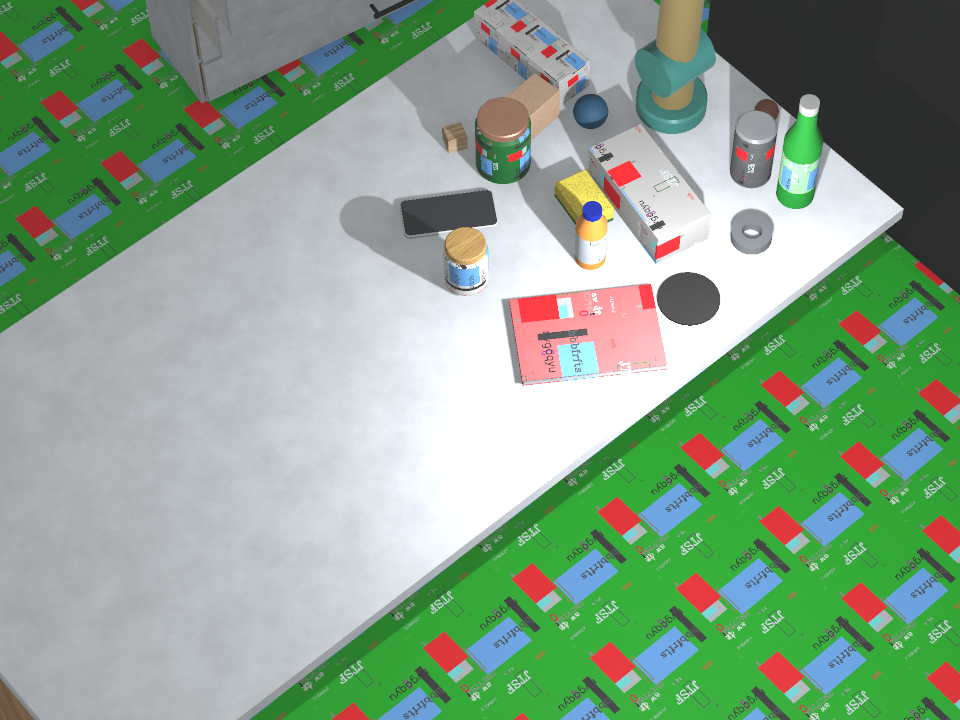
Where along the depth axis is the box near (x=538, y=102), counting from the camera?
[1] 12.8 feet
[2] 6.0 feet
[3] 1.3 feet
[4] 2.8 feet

[1] 12.8 feet

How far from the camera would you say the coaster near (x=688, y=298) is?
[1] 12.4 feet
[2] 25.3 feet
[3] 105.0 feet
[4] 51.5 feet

[1] 12.4 feet

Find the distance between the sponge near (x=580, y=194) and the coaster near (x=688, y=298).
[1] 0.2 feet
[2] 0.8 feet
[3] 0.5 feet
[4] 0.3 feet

[2] 0.8 feet

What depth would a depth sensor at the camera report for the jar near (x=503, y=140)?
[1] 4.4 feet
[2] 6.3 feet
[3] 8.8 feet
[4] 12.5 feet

[4] 12.5 feet

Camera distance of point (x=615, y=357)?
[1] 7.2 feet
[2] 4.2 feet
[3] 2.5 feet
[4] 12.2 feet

[4] 12.2 feet

